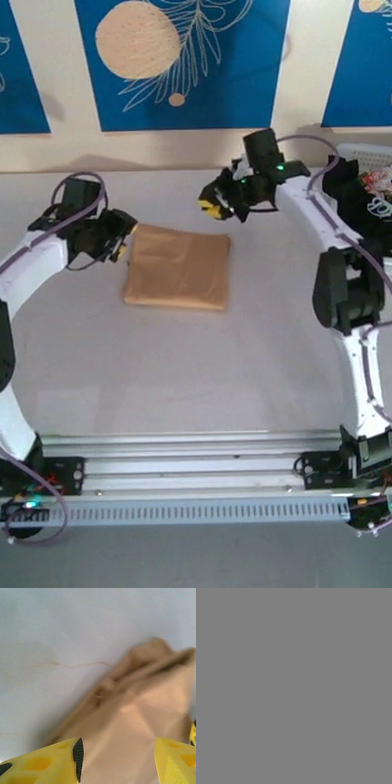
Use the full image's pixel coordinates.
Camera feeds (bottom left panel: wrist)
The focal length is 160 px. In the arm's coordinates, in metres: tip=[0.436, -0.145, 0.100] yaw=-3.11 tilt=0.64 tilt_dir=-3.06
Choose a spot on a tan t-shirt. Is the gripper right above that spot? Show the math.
Tan t-shirt: at (148, 710)
Spot straight below the gripper: (66, 694)
Error right in the picture ≈ 0.076 m
Error up in the picture ≈ -0.029 m
Picture right, in the arm's axes = (cos(yaw), sin(yaw)) = (cos(-3.11), sin(-3.11)) = (-1.000, -0.032)
Picture up, in the arm's axes = (-sin(yaw), cos(yaw)) = (0.032, -1.000)
Move = error right × picture right + error up × picture up = 0.076 × (-1.000, -0.032) + (-0.029) × (0.032, -1.000) = (-0.077, 0.027) m
Target = tip + move = (0.436, -0.145) + (-0.077, 0.027) = (0.359, -0.118) m
Length of the move = √((-0.077)² + 0.027²) = 0.082 m
Lined up (within 0.02 m)? 0.082 ≥ 0.02, so no
